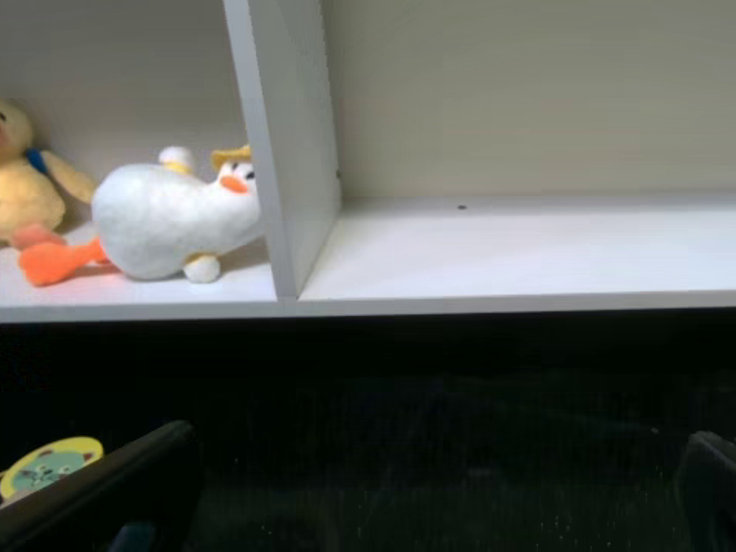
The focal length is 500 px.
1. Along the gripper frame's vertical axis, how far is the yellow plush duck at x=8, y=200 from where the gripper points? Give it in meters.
0.052 down
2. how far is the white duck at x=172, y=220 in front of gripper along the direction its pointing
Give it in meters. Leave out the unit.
0.222
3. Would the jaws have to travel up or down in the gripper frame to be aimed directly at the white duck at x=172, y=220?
down
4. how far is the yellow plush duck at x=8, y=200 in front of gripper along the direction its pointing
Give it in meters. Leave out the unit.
0.285
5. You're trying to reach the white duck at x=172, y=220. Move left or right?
left
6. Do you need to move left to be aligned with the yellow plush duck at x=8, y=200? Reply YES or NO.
YES
